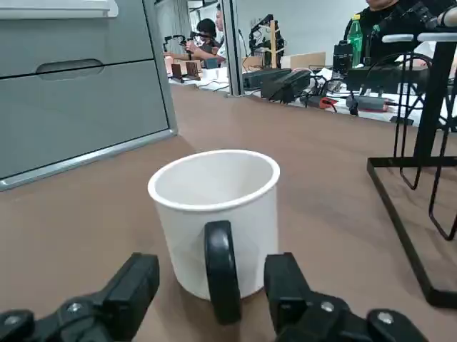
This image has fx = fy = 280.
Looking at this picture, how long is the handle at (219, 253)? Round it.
~6 centimetres
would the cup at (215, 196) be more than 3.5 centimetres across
yes
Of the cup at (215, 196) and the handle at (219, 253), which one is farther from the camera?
the cup
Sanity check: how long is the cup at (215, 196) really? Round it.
~12 centimetres
